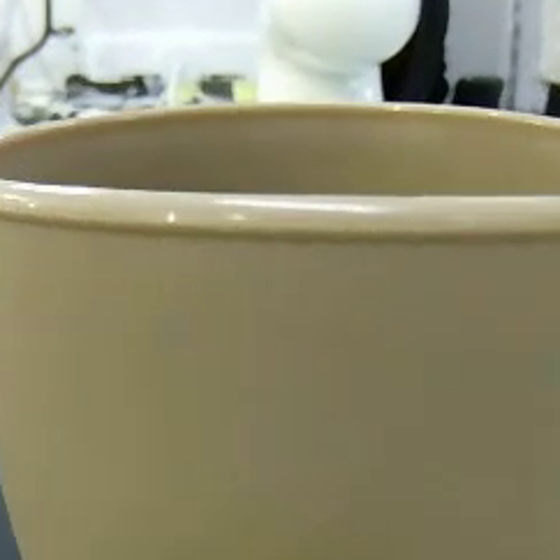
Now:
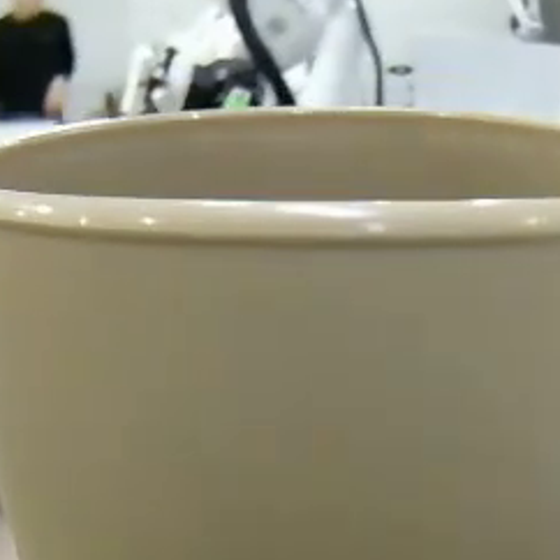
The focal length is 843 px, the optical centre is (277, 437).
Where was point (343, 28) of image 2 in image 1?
out of view
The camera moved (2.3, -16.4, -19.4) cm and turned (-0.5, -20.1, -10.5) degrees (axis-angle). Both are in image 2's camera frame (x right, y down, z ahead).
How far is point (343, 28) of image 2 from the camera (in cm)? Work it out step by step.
In image 1: out of view, so can't triangulate
Estimated depth ≈ 180.0 cm
